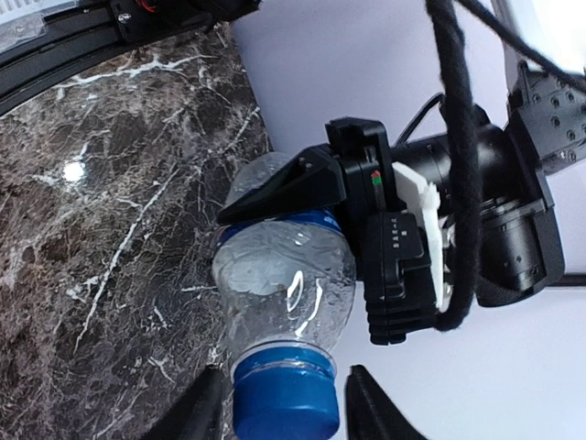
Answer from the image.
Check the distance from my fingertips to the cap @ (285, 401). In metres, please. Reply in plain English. I'd put it at 0.03 metres.
